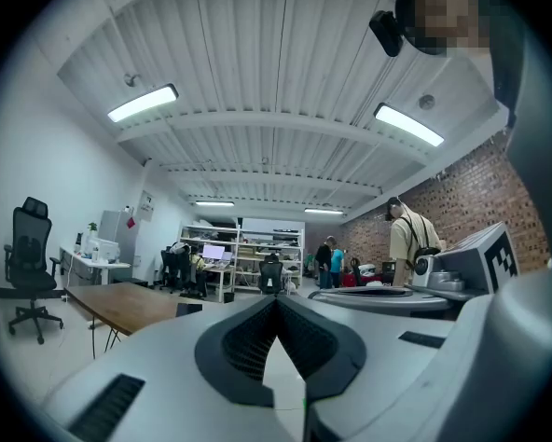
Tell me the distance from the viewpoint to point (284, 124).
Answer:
around 1.62 m
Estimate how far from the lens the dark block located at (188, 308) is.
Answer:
around 0.54 m
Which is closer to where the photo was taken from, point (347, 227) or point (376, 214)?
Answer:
point (376, 214)
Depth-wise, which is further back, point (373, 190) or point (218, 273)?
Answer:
point (218, 273)
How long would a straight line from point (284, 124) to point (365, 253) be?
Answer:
around 3.79 m
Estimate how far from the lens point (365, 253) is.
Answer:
around 3.54 m
